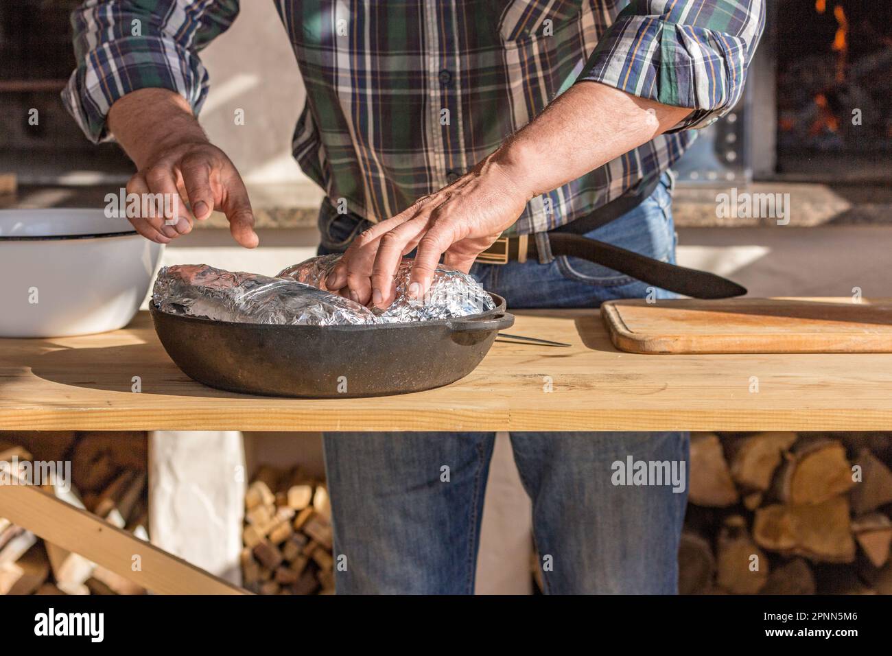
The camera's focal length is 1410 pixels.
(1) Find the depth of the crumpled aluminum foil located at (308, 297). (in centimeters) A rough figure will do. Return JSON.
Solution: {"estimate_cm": 114}
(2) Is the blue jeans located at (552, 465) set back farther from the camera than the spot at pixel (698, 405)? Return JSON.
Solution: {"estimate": true}
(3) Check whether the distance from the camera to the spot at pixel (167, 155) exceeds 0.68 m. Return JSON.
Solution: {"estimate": true}
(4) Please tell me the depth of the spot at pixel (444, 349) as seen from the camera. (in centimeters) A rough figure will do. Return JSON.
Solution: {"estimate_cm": 114}
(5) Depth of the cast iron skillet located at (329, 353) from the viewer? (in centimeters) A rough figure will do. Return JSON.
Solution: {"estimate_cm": 112}
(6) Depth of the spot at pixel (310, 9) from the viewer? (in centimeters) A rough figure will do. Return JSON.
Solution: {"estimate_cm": 146}
